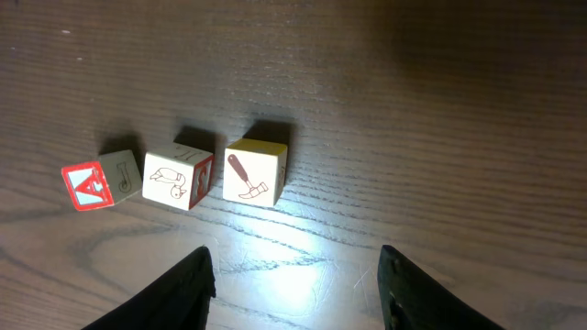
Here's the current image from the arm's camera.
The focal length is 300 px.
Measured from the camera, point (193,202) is 179 mm away.
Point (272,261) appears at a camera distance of 209 mm.
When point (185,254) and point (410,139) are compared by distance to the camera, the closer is point (410,139).
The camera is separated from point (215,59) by 178 mm.
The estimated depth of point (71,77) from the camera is 197 mm.
